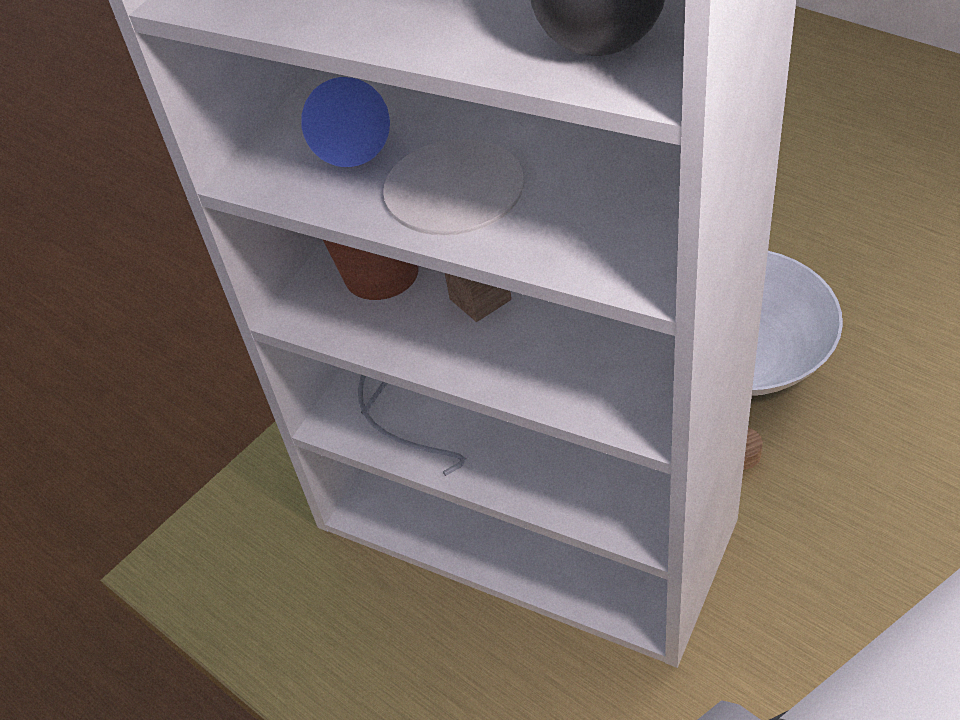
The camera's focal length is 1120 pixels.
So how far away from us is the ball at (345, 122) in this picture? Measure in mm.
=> About 691 mm.
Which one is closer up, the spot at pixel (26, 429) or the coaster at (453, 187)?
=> The coaster at (453, 187).
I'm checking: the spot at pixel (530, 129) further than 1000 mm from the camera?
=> No.
